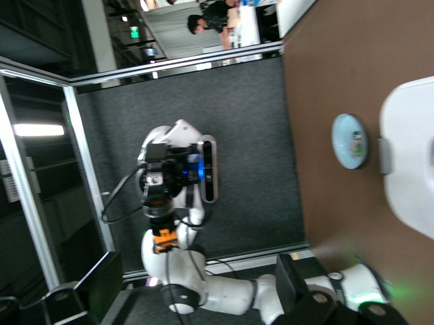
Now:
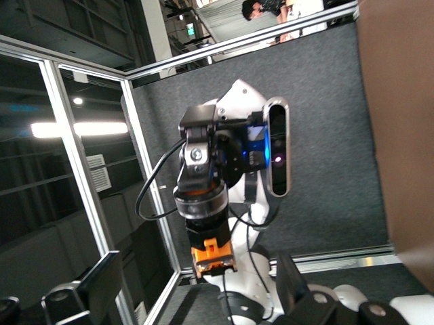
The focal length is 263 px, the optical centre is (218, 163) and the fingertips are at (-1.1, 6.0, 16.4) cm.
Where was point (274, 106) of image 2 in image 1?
[205, 141]
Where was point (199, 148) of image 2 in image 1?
[157, 175]
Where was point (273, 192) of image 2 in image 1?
[206, 199]
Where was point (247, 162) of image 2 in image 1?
[186, 178]
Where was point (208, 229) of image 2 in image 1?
[163, 223]
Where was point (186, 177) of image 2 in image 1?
[150, 193]
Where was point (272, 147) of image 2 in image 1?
[205, 168]
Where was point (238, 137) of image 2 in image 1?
[180, 161]
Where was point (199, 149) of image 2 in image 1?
[157, 176]
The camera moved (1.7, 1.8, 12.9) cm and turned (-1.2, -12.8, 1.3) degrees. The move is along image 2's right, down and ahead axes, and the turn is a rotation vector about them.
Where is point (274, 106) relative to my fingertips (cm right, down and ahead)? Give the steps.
Match in image 1: (205, 141)
Lens distortion: small
Corrected for the turn = (205, 141) rotated by (1.2, 12.8, -1.3) degrees = (264, 135)
Disparity in y = 135 - 106 = 29 px
Pixels from centre = 135 - 163 = -28 px
Depth = (focal length · move down - pixels from centre · move ahead) / disparity = (263 · 1.8 - (-28) · 12.9) / 29 = (473.4 - (-361.2)) / 29 = 834.6 / 29 = 28.8 cm
Right of the camera = (x - centre x) · depth / focal length = (274 - 218) · 28.8 / 263 = 6.1 cm
Down from the camera = (y - centre y) · depth / focal length = (106 - 163) · 28.8 / 263 = -6.2 cm
From the fingertips = (right, down, depth) - fingertips = (6.1, -6.2, 28.8) - (-1.1, 6.0, 16.4) = (7.2, -12.2, 12.4) cm
Between the fingers? no
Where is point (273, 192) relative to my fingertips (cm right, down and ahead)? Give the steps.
Match in image 1: (206, 199)
Lens distortion: small
Corrected for the turn = (206, 199) rotated by (1.2, 12.8, -1.3) degrees = (266, 193)
Disparity in x = 266 - 273 = -7 px, too small to triangulate
Estimated depth ≈ 33.4 cm
Right of the camera = (x - centre x) · depth / focal length = (273 - 218) · 33.4 / 263 = 7.0 cm
Down from the camera = (y - centre y) · depth / focal length = (192 - 163) · 33.4 / 263 = 3.7 cm
From the fingertips = (right, down, depth) - fingertips = (7.0, 3.7, 33.4) - (-1.1, 6.0, 16.4) = (8.1, -2.3, 17.0) cm
Between the fingers? no
